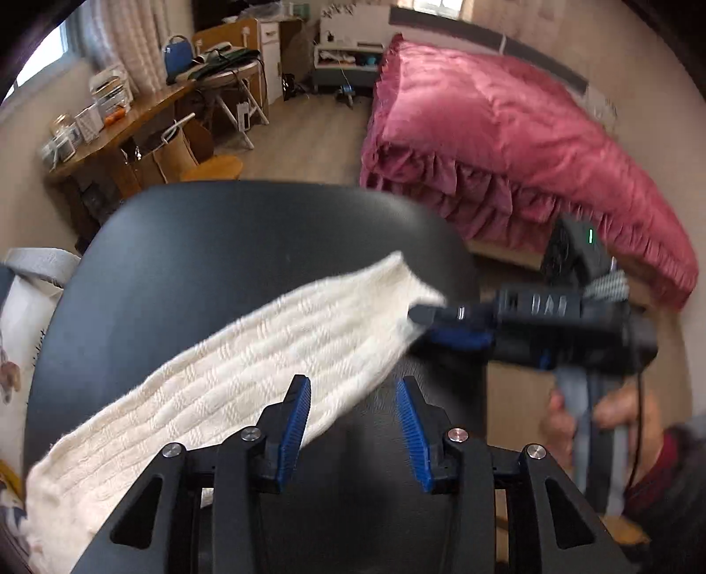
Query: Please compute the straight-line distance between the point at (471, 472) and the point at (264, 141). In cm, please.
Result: 165.2 cm
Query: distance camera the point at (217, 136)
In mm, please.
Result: 1283 mm
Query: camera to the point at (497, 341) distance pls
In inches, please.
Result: 7.3 in
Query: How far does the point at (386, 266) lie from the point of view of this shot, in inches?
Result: 9.2 in
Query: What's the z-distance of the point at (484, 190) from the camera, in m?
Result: 0.503 m
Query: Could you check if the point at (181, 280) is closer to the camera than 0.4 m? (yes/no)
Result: Yes
